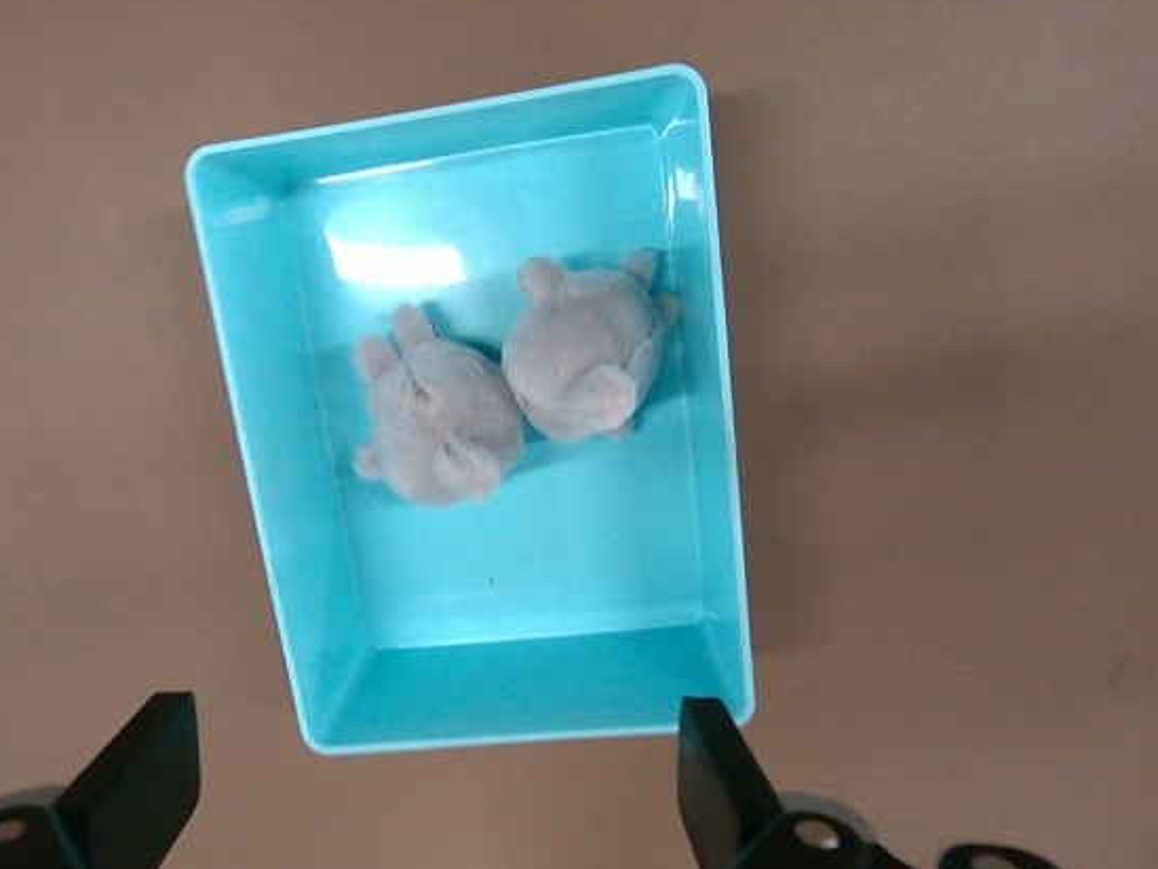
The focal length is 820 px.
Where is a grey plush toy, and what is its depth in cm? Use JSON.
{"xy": [448, 441], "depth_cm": 42.7}
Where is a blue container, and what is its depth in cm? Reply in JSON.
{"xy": [551, 610], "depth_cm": 52.4}
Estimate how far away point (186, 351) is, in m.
0.51
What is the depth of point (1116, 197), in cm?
43.5
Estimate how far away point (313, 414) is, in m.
0.50
